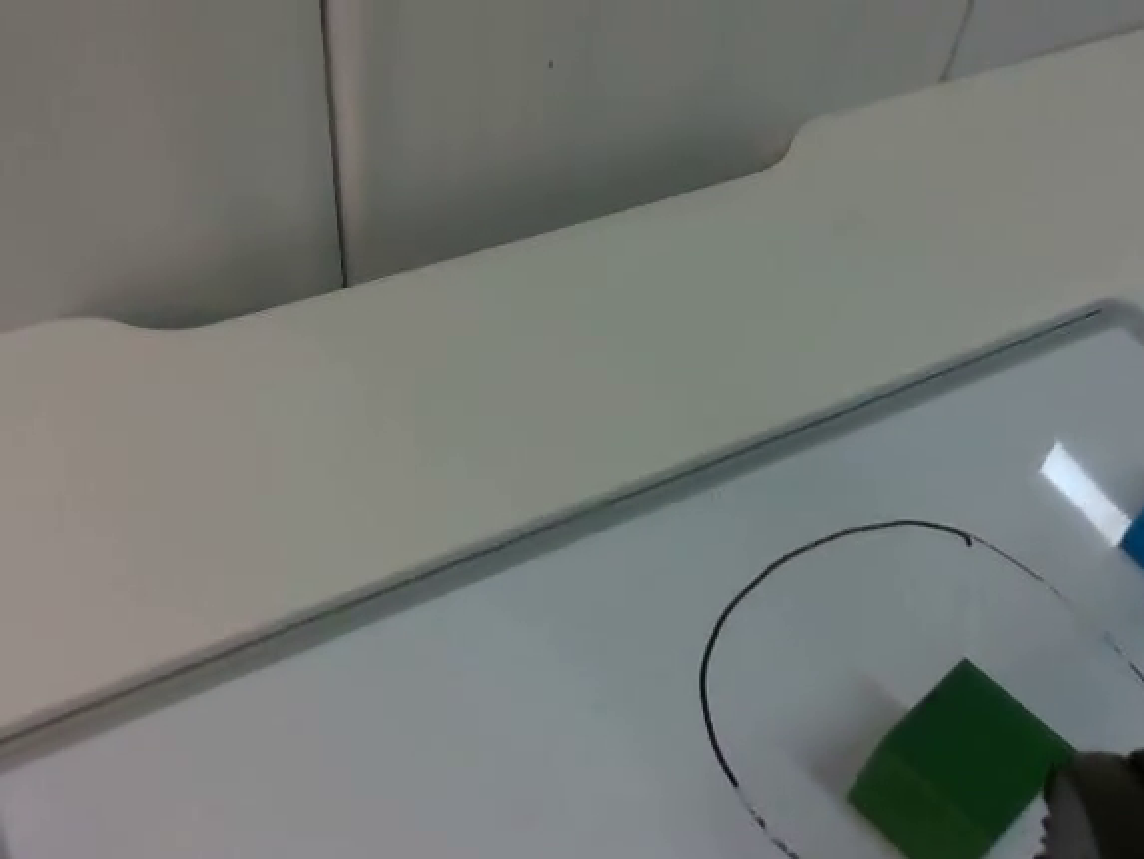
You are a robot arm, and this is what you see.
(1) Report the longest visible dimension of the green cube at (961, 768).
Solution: 0.068 metres.
